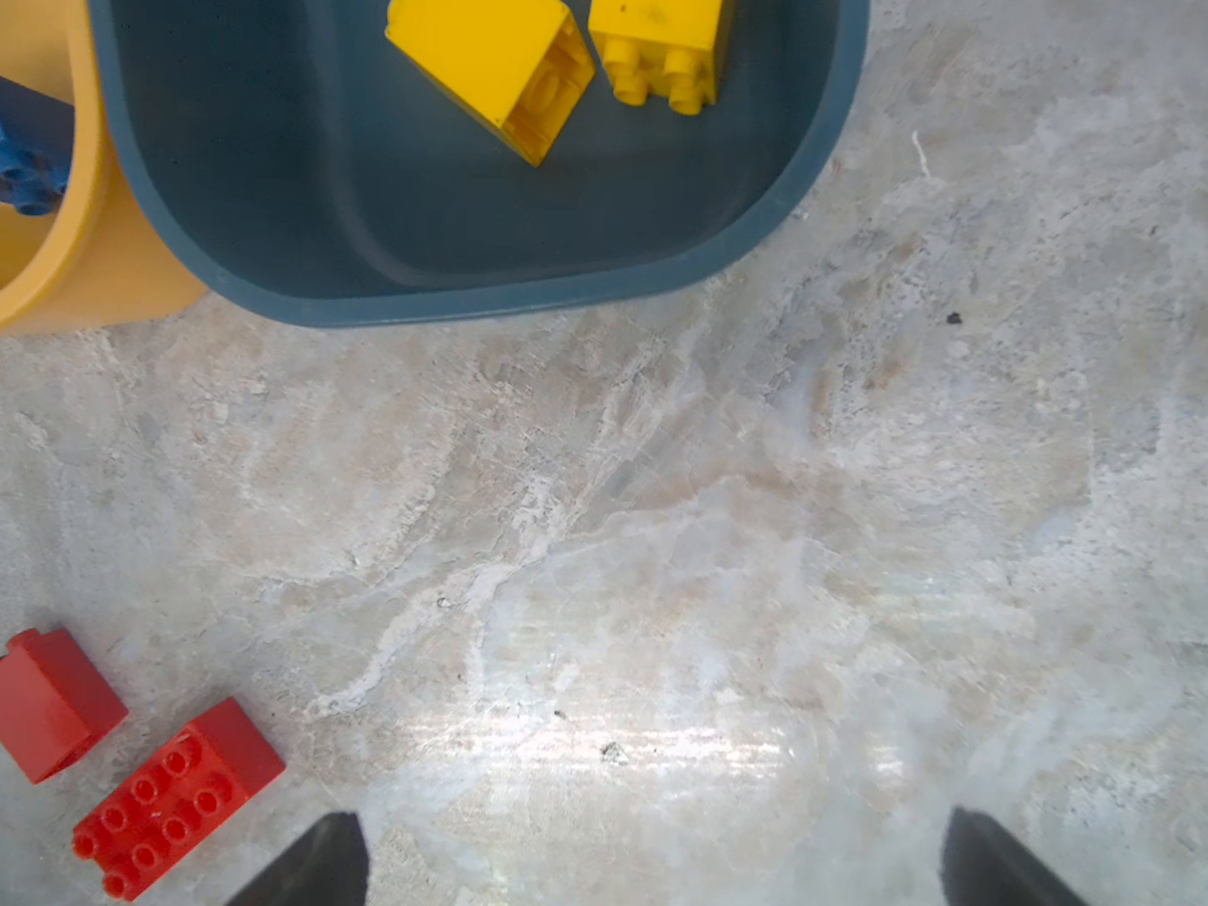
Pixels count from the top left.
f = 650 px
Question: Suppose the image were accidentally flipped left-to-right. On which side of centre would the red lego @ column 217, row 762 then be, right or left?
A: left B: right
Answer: B

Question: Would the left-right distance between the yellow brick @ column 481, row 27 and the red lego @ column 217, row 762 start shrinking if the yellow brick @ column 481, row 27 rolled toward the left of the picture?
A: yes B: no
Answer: A

